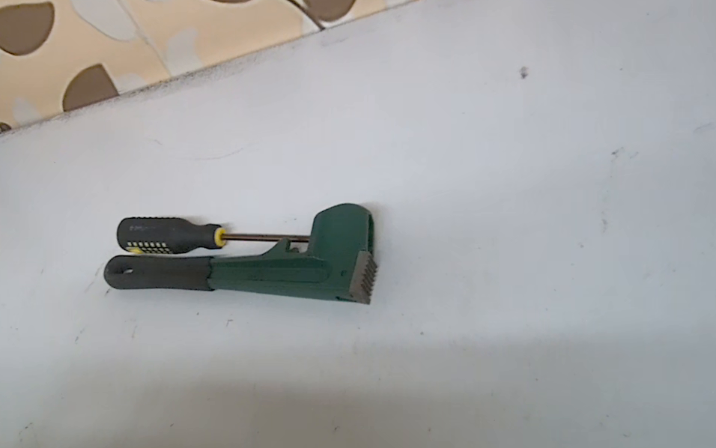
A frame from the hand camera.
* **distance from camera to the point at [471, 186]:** 35 cm.
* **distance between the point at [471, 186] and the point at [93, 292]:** 31 cm.
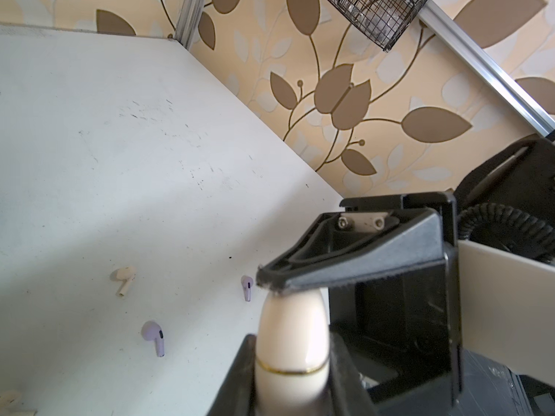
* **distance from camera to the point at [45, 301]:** 24 cm.
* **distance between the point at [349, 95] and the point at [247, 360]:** 67 cm.
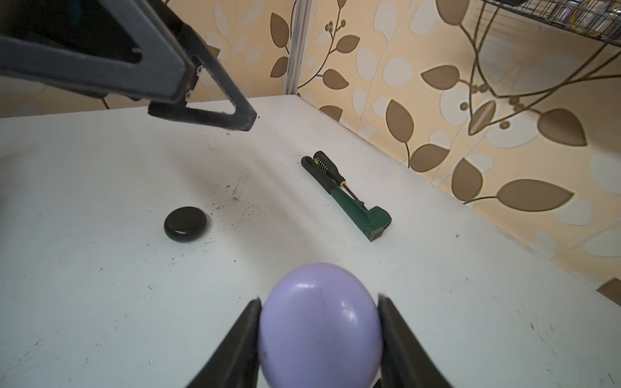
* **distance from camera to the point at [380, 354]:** 8 cm.
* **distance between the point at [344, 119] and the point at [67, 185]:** 65 cm.
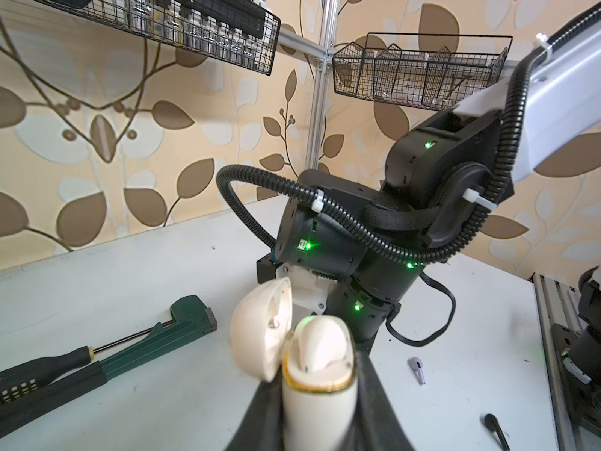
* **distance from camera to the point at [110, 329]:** 33 cm.
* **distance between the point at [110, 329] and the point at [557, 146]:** 48 cm.
